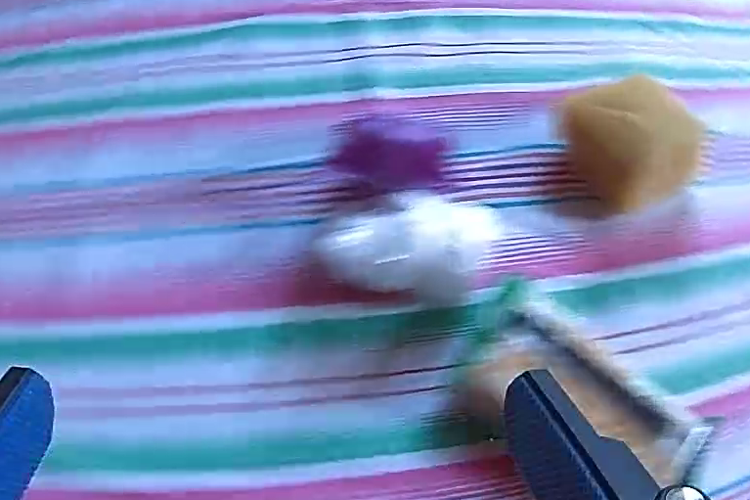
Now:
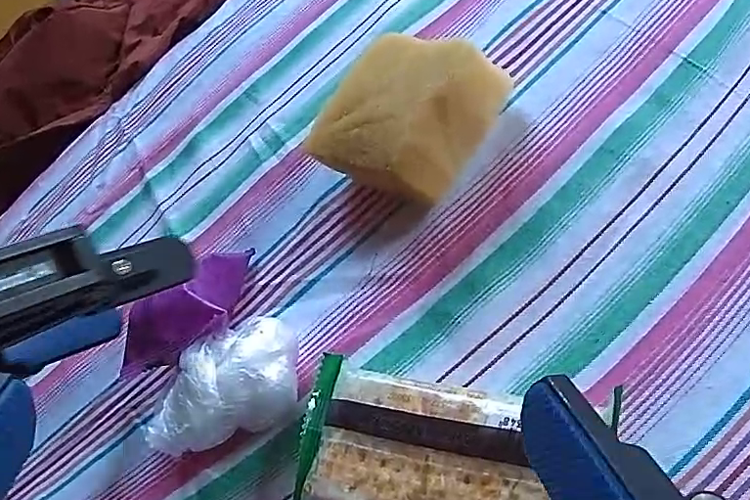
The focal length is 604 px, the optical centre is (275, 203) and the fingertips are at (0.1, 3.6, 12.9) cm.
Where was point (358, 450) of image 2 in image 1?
[536, 359]
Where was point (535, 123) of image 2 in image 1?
[698, 211]
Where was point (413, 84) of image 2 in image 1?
[667, 125]
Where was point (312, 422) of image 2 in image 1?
[480, 316]
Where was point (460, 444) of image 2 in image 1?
[607, 397]
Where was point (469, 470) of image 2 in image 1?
[606, 420]
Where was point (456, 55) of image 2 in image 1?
[694, 128]
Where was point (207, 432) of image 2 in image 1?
[391, 275]
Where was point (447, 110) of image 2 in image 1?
[675, 160]
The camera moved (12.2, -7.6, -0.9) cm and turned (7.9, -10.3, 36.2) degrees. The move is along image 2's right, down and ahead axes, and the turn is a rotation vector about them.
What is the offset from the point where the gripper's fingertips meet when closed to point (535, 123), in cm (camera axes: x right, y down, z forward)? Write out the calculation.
Same point in image 1: (698, 211)
Lens distortion: too large to triangulate
Depth by eye ~ 22.9 cm
Right of the camera ~ 10.6 cm
Down from the camera ~ -3.3 cm
From the fingertips = (right, down, depth) - fingertips = (10.6, -3.3, 22.9) - (0.1, 3.6, 12.9) = (10.5, -6.9, 10.0) cm
Between the fingers? no
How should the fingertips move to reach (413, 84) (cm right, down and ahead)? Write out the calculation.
Same point in image 1: (667, 125)
Lens distortion: too large to triangulate
Depth by eye ~ 22.4 cm
Right of the camera ~ 5.3 cm
Down from the camera ~ -4.5 cm
From the fingertips = (right, down, depth) - fingertips = (5.3, -4.5, 22.4) - (0.1, 3.6, 12.9) = (5.2, -8.1, 9.5) cm
Between the fingers? no
